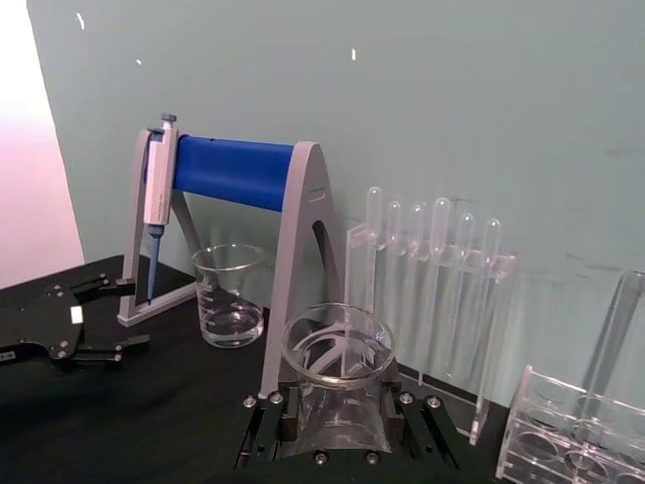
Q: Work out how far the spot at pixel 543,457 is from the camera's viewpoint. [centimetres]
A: 34.6cm.
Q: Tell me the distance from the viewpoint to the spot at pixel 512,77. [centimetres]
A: 33.8cm.
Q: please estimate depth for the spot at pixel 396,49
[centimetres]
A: 39.2cm.
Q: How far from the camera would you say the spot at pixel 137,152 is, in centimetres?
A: 50.8cm.
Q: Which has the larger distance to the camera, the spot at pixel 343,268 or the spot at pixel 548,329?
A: The spot at pixel 343,268.
